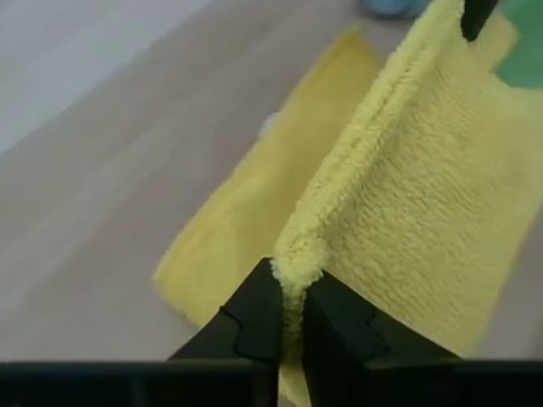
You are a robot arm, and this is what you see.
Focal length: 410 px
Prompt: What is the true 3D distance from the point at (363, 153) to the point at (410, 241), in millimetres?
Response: That's roughly 31 mm.

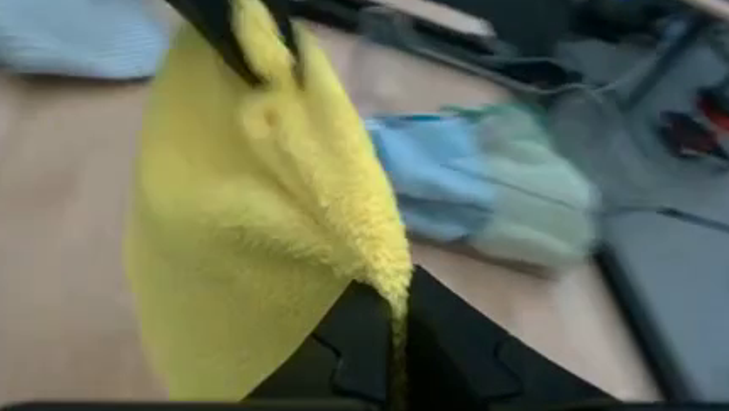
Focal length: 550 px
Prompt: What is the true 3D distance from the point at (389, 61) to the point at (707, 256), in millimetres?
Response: That's roughly 2456 mm.

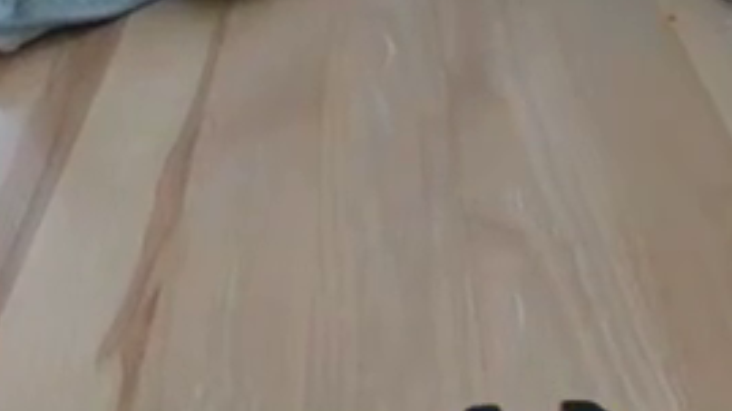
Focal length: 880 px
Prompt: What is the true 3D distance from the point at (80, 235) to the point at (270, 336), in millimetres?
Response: That's roughly 87 mm.

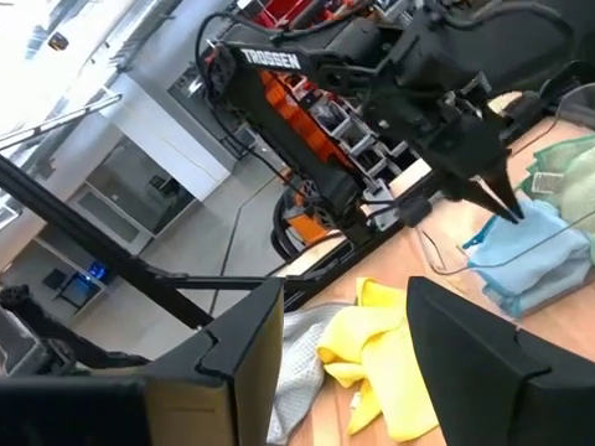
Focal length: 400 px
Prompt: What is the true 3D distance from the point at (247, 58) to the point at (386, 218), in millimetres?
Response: That's roughly 380 mm.

